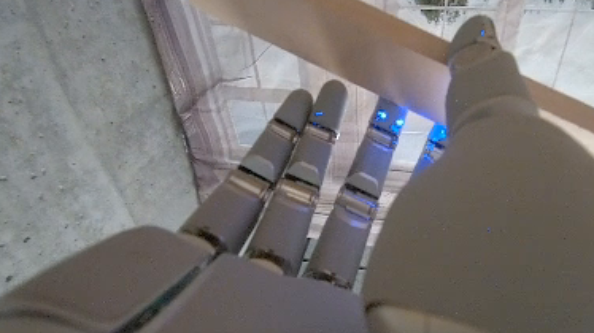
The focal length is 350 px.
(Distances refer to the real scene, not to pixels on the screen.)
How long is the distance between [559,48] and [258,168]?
60.4cm

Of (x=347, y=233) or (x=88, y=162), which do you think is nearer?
(x=347, y=233)

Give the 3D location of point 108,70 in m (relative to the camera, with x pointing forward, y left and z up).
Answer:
(0.755, 0.342, 0.162)

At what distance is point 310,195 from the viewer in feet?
0.422

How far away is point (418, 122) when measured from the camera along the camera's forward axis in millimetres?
666

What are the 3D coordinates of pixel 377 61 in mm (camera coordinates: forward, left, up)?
(138, -32, 38)

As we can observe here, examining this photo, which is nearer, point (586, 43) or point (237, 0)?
point (237, 0)

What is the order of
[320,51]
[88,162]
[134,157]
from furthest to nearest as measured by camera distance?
1. [134,157]
2. [88,162]
3. [320,51]

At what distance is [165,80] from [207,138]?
0.501ft

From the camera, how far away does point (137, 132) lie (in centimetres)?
83.0

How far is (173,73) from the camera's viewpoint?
82.6 centimetres

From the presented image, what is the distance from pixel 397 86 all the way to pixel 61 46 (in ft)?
2.243

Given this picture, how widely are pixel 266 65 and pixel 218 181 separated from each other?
34.2cm

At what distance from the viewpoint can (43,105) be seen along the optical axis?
0.647 m

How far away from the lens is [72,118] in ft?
2.272

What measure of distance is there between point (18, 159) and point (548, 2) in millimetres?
827

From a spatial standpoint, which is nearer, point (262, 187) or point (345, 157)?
point (262, 187)

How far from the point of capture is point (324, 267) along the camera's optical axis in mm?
116

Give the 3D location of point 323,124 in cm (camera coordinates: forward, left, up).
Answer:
(15.1, -1.2, 1.6)

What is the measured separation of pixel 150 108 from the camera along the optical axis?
85.7 centimetres

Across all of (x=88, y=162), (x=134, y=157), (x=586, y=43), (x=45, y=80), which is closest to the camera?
(x=586, y=43)

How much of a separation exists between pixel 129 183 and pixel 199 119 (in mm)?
190

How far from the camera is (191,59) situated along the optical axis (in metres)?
0.789
